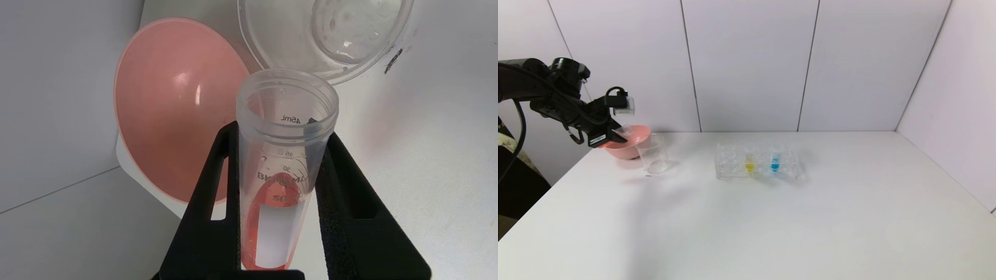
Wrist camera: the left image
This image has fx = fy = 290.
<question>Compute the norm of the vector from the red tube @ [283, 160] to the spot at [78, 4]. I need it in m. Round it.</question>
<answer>0.26 m</answer>
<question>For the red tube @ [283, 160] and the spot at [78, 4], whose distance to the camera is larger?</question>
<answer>The spot at [78, 4]</answer>
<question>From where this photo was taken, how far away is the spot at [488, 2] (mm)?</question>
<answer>181 mm</answer>
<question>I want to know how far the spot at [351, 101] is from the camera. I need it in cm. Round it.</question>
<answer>24 cm</answer>
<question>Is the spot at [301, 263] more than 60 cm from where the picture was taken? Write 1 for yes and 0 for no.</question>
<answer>0</answer>
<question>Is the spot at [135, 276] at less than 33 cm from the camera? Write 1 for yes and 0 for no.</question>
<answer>0</answer>
